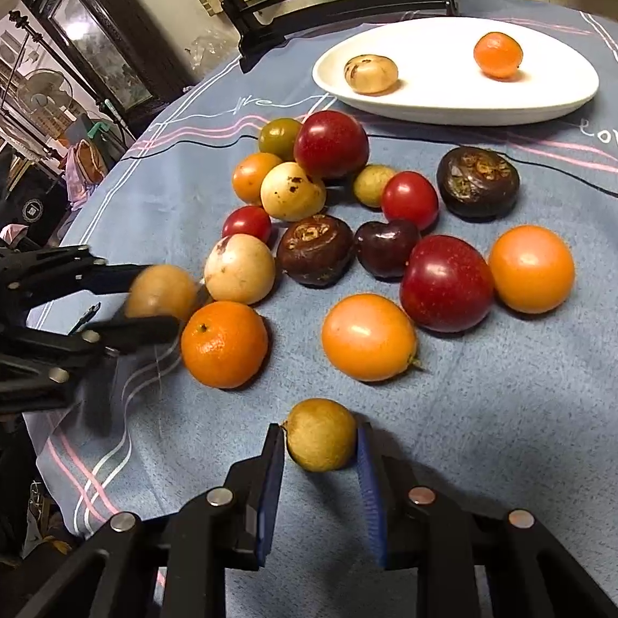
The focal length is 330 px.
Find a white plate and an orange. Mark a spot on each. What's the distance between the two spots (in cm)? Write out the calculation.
White plate: pixel (444, 88), depth ≈ 19.6 cm
Orange: pixel (225, 339), depth ≈ 14.7 cm
Gap across the image ≈ 25.5 cm
Depth gap = 19.6 − 14.7 = 4.9 cm
Distance = √(gap across the image² + depth gap²) = √(25.5² + 4.9²) = 26.0 cm
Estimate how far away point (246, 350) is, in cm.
15.1
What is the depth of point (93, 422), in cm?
19.5
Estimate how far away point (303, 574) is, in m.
0.116
